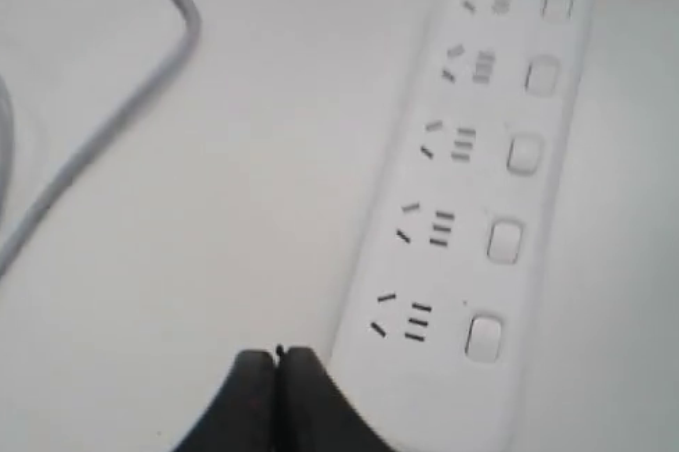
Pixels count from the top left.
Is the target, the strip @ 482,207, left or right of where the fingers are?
right
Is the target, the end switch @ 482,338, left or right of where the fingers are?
right
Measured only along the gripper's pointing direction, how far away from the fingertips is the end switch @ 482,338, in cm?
about 13.6 centimeters
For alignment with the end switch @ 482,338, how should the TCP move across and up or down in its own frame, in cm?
8.1 centimeters to the right, then 5.6 centimeters down
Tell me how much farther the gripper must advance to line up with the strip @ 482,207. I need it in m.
about 0.174 meters
